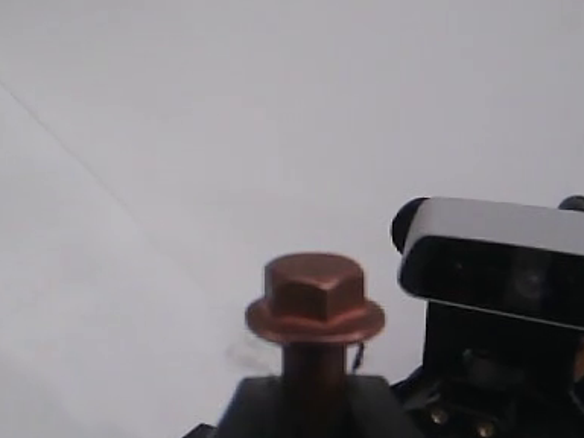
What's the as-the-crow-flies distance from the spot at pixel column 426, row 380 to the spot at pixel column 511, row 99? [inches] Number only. 16.3
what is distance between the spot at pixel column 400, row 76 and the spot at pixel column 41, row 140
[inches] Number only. 13.1
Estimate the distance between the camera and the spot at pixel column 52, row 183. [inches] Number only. 26.0
